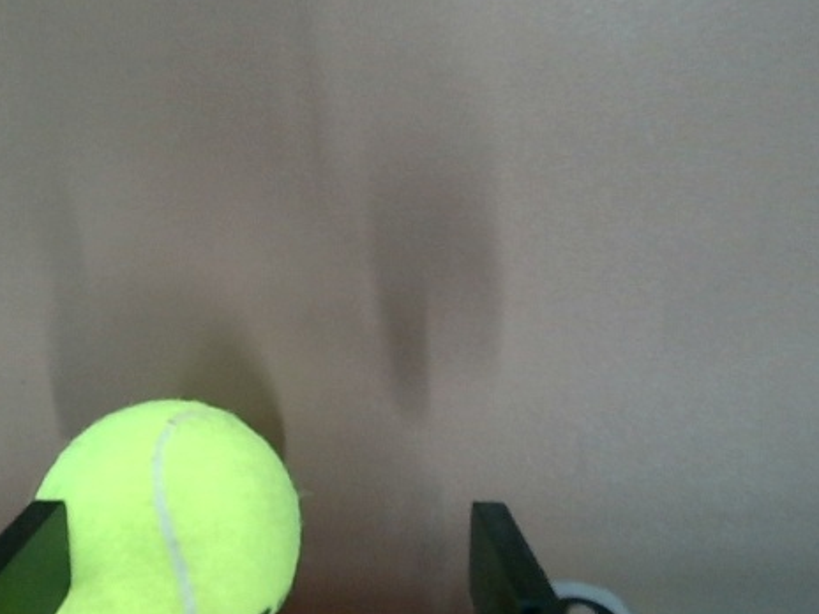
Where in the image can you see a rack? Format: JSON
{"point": null}
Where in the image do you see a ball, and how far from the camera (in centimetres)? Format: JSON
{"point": [177, 540], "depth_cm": 14}
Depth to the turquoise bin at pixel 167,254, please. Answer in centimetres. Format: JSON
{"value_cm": null}
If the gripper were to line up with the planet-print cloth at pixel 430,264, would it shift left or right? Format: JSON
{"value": null}
